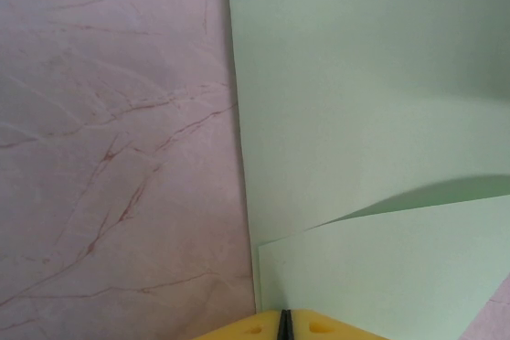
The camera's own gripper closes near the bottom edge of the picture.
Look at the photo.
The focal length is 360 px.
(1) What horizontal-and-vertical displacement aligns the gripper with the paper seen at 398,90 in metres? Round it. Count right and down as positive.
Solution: 0.03, -0.05
